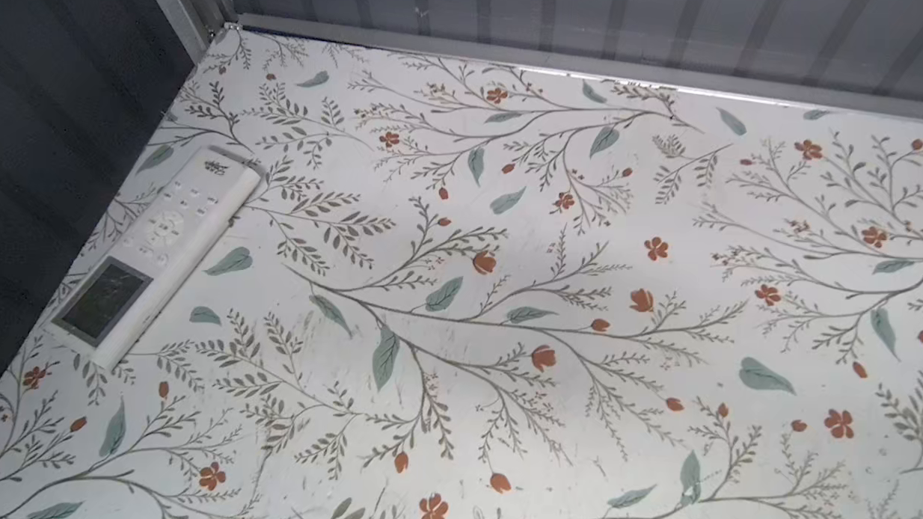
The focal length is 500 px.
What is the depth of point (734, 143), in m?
0.377
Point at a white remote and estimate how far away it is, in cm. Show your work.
Position in the image: (130, 285)
Endpoints: (127, 229), (184, 279)
Apparent span = √((184 − 127)² + (279 − 229)²) = 76 px
Physical span ≈ 5.3 cm
Distance = focal length × physical span ÷ apparent span = 500 × 5.3 ÷ 76 = 34.9 cm
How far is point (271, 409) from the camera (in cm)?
30.2
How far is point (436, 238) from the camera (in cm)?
34.9
